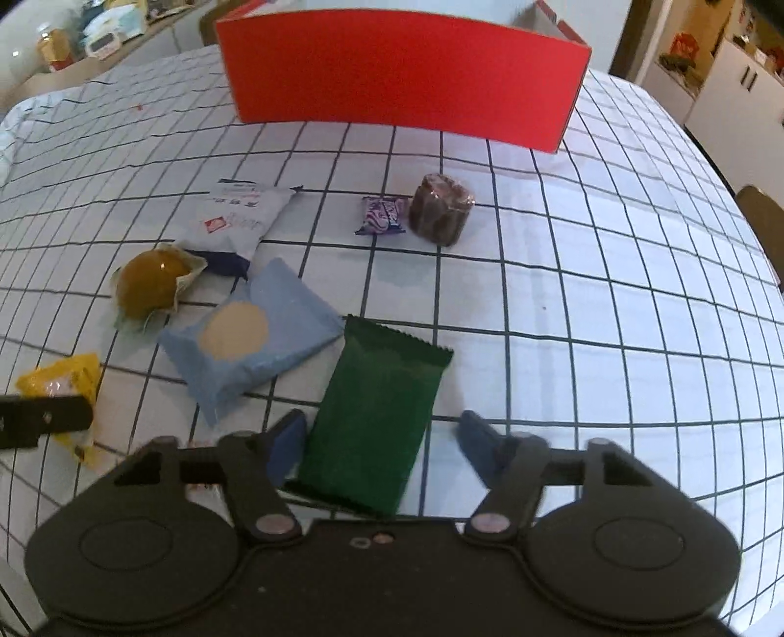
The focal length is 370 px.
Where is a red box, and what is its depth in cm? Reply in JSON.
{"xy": [475, 78], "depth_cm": 21.0}
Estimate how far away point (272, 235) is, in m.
0.214
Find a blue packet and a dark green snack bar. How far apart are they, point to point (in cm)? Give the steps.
Blue packet: pixel (270, 324), depth ≈ 17.3 cm
Dark green snack bar: pixel (374, 416), depth ≈ 14.1 cm
Difference across the image ≈ 6.4 cm
Depth difference = 17.3 - 14.1 = 3.2 cm
Total distance = √(difference across the image² + depth difference²) = √(6.4² + 3.2²) = 7.2 cm
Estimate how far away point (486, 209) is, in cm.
22.6
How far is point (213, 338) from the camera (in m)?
0.162
